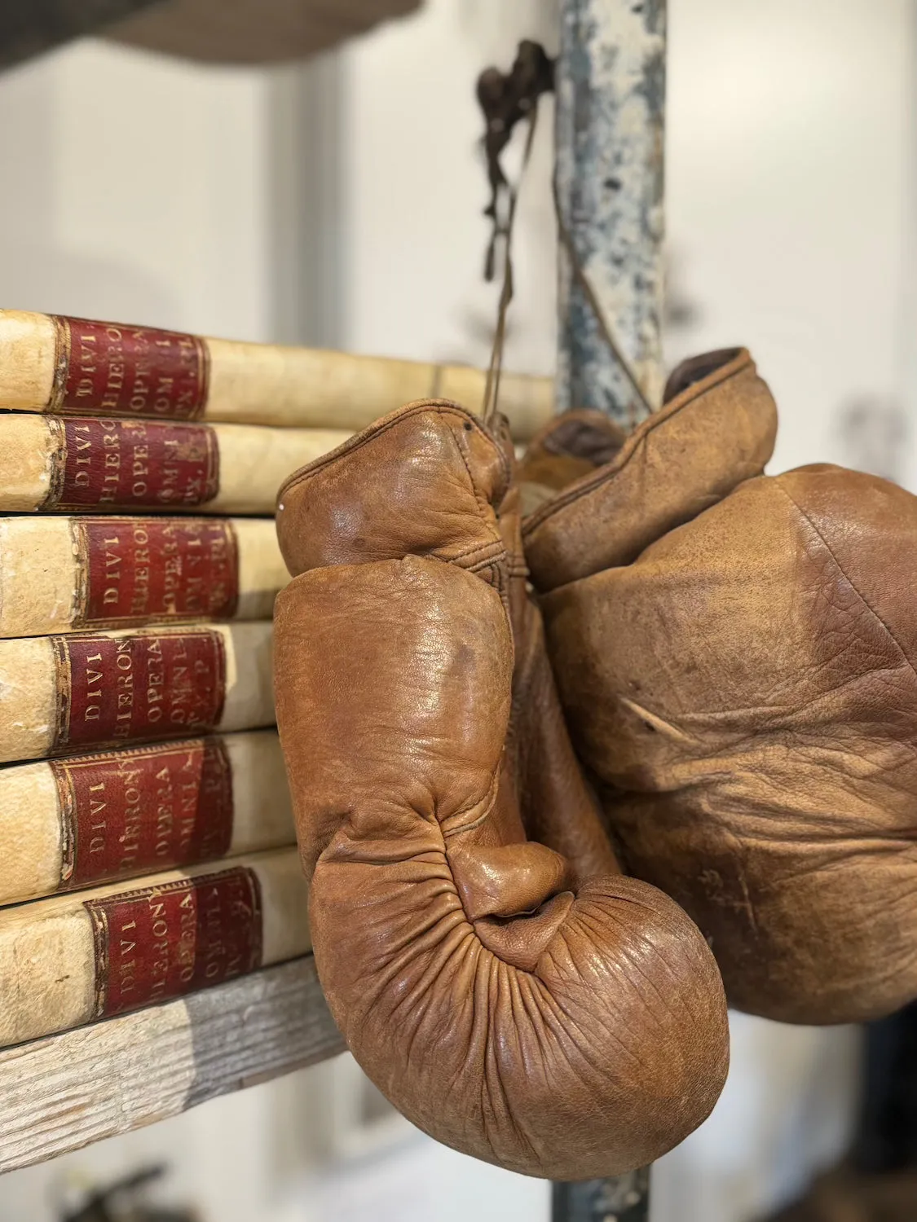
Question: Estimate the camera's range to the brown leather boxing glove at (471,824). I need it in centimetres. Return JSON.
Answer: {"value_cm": 54.4}

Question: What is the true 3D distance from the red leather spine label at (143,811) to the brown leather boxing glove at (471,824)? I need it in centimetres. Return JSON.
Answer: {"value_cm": 14.9}

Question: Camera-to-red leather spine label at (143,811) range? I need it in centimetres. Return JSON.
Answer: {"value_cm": 61.9}

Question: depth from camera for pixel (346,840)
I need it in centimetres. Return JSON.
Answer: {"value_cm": 53.9}

